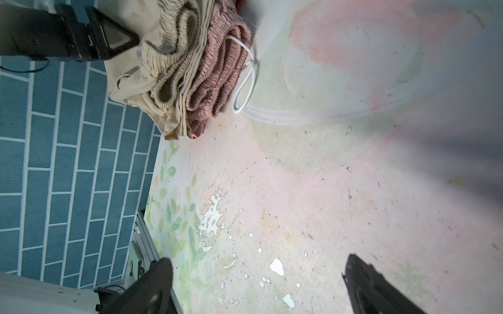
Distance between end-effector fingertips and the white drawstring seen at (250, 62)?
Approximately 270 millimeters.
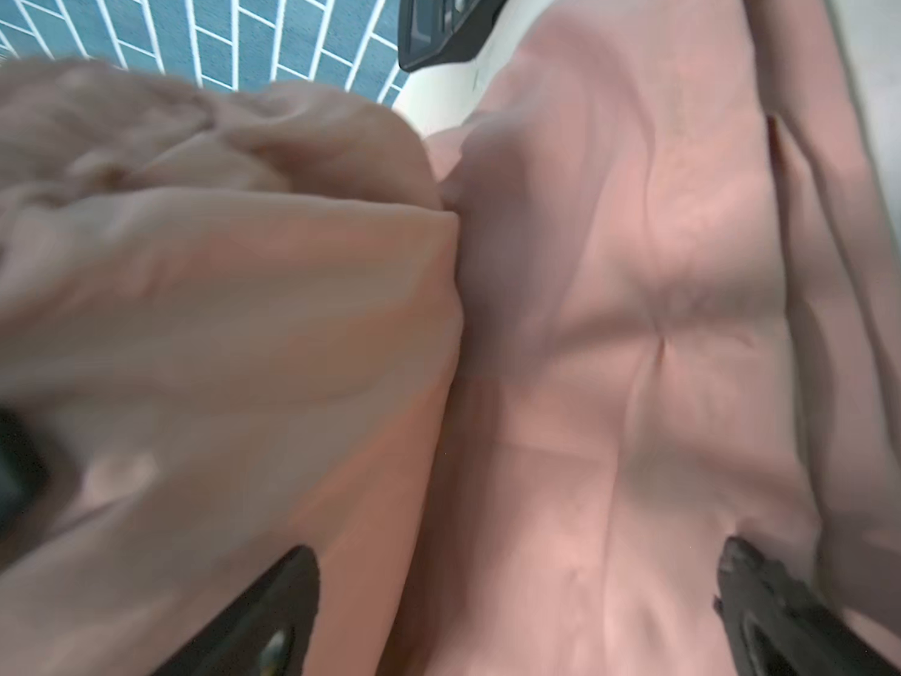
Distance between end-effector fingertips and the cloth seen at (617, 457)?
Approximately 46 millimeters.
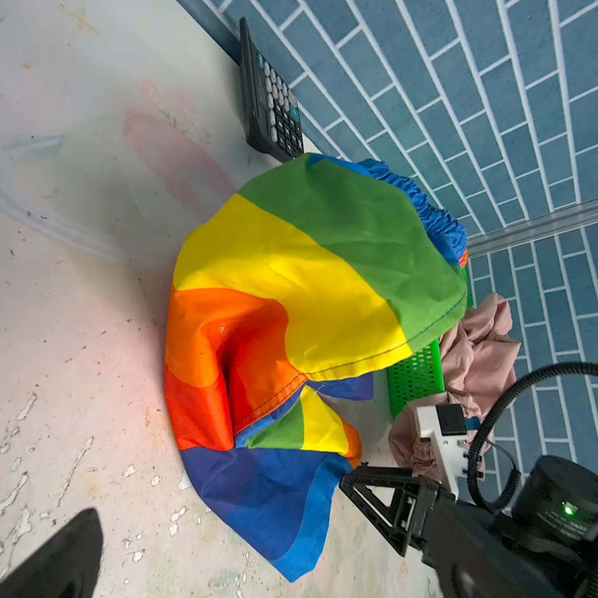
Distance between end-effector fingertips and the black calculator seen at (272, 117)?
Approximately 438 millimeters.
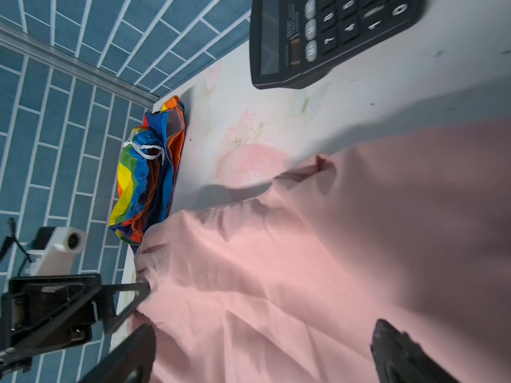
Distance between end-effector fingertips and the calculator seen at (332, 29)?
Approximately 216 millimeters.
